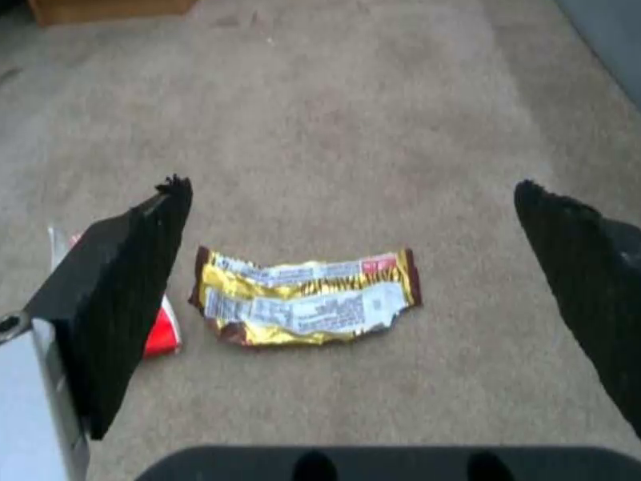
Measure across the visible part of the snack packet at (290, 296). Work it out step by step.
Physical size ~ 20.5 cm
Opposite edges: (191, 296), (421, 298)
Size in the image = sqrt((421 - 191)**2 + (298 - 296)**2) = 230 px
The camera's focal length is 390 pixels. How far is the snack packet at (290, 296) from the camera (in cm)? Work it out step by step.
Depth = focal length * physical size / size in the image = 390 * 20.5 / 230 = 34.8 cm
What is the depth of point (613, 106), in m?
0.516
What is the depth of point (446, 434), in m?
0.284
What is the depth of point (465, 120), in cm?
53.4
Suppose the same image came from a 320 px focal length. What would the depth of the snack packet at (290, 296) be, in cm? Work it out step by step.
Depth = focal length * physical size / size in the image = 320 * 20.5 / 230 = 28.5 cm
